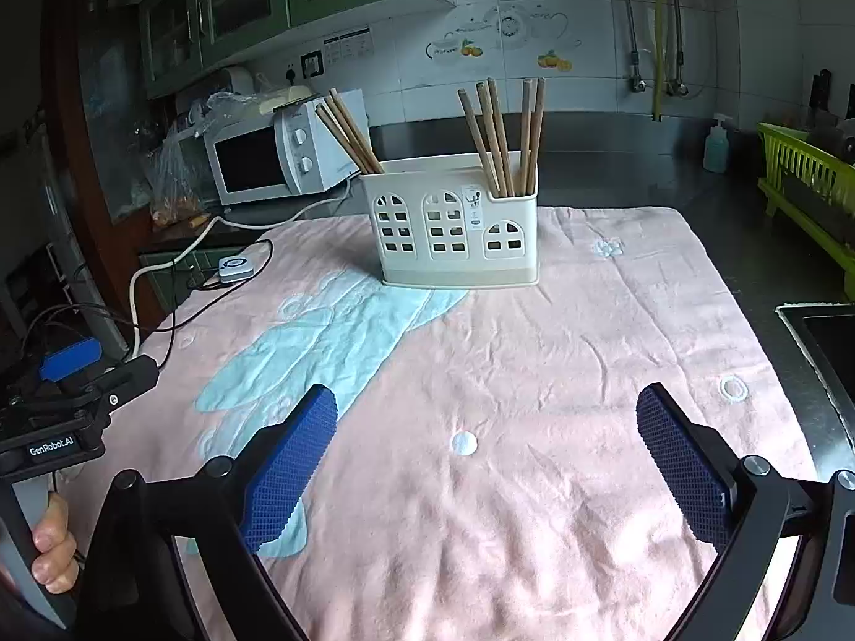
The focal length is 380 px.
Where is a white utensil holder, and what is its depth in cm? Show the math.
Pixel: (442, 231)
Edges: (446, 155), (454, 288)
Apparent size = sqrt((454 - 446)^2 + (288 - 155)^2) = 133 px
Actual size ≈ 15.8 cm
Depth = focal length * actual size / apparent size = 380 * 15.8 / 133 = 45.1 cm
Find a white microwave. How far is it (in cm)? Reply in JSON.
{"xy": [273, 155], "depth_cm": 86.8}
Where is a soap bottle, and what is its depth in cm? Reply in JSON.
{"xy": [717, 144], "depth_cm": 83.3}
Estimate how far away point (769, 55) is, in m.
0.681
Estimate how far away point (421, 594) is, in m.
0.167
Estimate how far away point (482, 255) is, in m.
0.426
